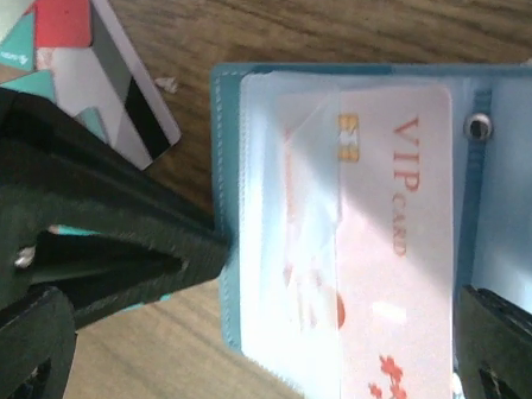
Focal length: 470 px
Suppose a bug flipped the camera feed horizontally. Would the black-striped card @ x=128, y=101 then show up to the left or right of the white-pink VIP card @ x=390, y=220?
Right.
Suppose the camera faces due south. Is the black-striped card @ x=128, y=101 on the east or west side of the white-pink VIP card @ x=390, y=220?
East.
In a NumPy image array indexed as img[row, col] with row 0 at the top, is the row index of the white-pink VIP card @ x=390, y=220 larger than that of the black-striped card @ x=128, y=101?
Yes.
